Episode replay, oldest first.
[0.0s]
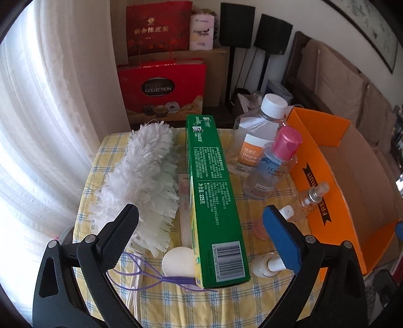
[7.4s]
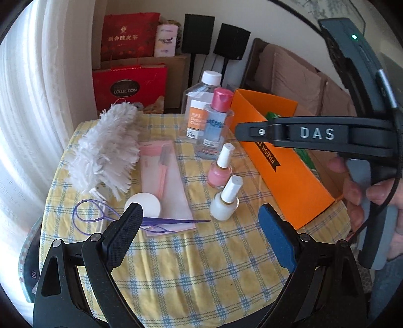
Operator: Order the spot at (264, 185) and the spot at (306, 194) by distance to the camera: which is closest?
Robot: Weighing the spot at (264, 185) against the spot at (306, 194) for camera distance, the nearer is the spot at (306, 194).
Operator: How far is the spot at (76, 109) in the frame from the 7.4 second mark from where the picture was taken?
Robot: The spot at (76, 109) in the frame from the 7.4 second mark is at a depth of 0.313 meters.
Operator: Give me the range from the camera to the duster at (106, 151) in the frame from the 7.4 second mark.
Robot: The distance from the camera to the duster at (106, 151) in the frame from the 7.4 second mark is 0.171 meters.
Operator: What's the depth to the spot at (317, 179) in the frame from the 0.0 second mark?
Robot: By my estimate, the spot at (317, 179) in the frame from the 0.0 second mark is 0.180 meters from the camera.
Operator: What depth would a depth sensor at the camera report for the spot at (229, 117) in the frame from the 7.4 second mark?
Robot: From the lens, the spot at (229, 117) in the frame from the 7.4 second mark is about 0.220 meters away.
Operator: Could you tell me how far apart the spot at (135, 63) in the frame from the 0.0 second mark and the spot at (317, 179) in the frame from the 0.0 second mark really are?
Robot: A straight line from the spot at (135, 63) in the frame from the 0.0 second mark to the spot at (317, 179) in the frame from the 0.0 second mark would be 0.619 meters long.
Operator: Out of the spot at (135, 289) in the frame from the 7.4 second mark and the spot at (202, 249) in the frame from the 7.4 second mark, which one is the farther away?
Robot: From the camera's viewpoint, the farther of the spot at (135, 289) in the frame from the 7.4 second mark and the spot at (202, 249) in the frame from the 7.4 second mark is the spot at (202, 249) in the frame from the 7.4 second mark.
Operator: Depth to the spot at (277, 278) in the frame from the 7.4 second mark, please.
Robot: Measured from the camera, the spot at (277, 278) in the frame from the 7.4 second mark is 0.143 meters away.
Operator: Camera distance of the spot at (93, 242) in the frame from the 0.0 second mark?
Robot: The spot at (93, 242) in the frame from the 0.0 second mark lies at roughly 0.058 meters from the camera.
